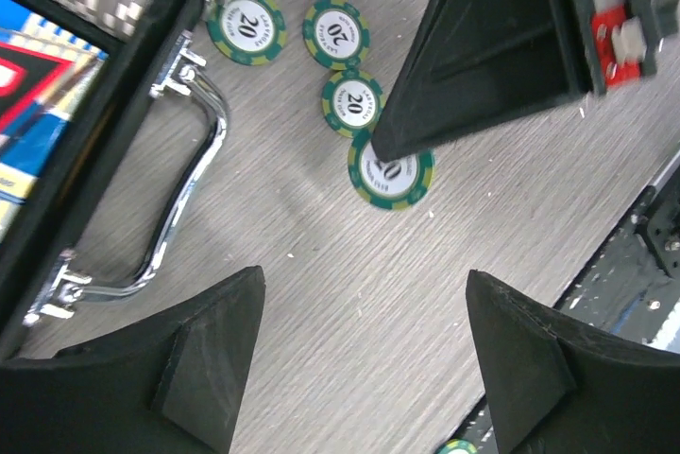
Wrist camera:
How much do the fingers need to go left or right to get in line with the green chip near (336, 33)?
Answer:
left 1.6 centimetres
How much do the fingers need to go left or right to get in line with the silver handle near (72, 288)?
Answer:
left 11.8 centimetres
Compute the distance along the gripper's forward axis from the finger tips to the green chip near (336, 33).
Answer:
15.3 centimetres
